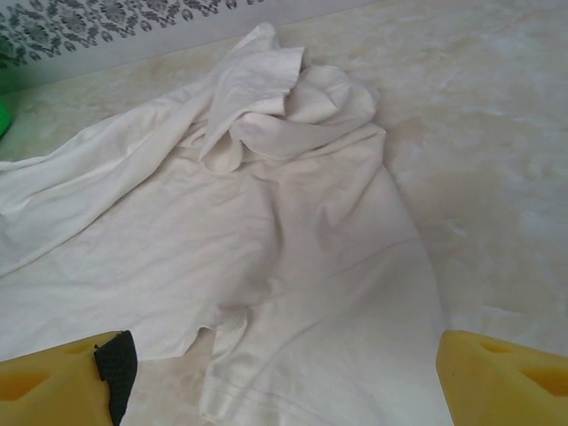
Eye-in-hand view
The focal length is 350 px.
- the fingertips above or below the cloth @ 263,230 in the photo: below
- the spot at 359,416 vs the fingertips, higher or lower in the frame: lower
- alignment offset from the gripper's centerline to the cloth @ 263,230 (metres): 0.02 left, 0.06 down
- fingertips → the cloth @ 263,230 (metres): 0.20
